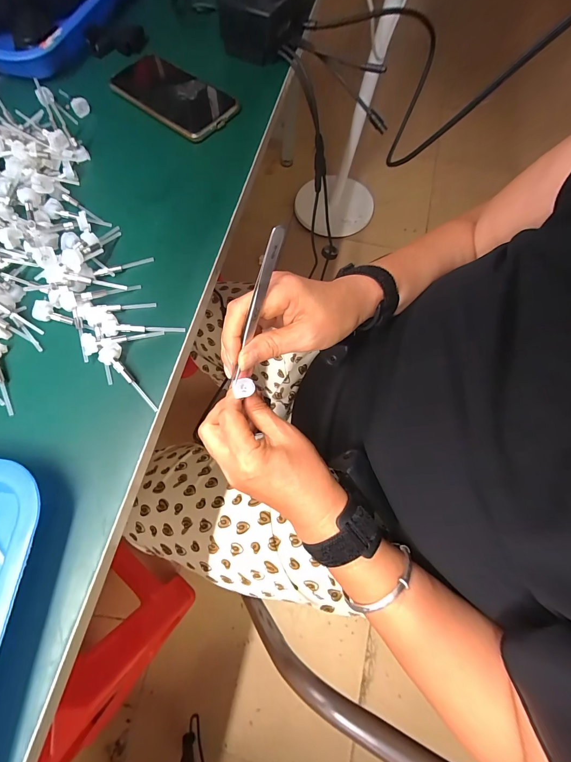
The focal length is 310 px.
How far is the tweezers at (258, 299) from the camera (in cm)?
23.2
